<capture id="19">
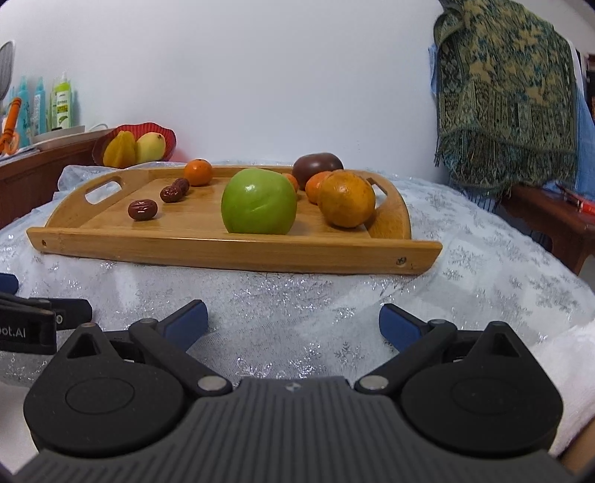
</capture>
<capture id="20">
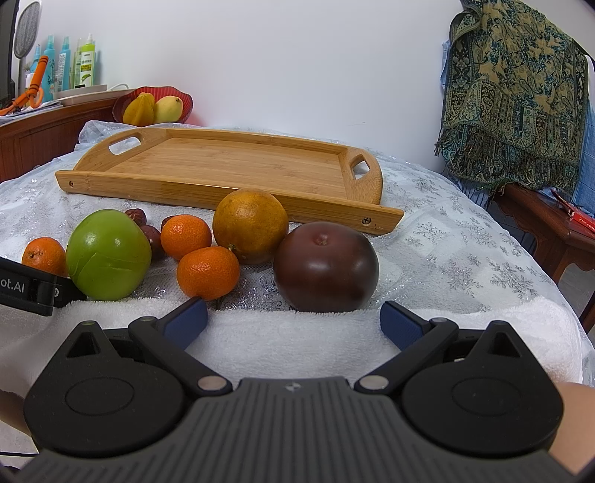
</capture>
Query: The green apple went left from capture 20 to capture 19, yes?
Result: no
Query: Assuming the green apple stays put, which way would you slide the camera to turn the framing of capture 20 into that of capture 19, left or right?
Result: left
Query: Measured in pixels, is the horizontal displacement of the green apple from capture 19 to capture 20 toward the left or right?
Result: left
